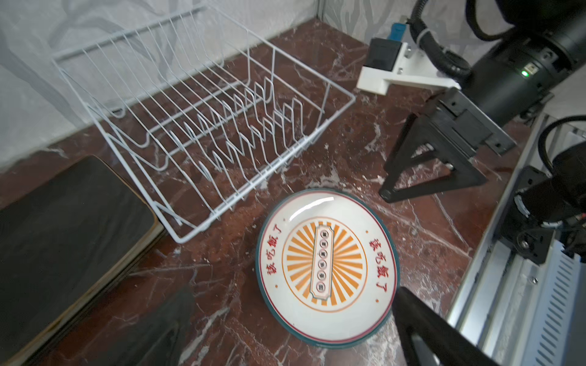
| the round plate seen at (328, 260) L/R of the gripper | right |
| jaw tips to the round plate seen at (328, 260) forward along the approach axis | 170mm |
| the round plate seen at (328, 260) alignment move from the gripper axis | 59mm to the right; 154mm down |
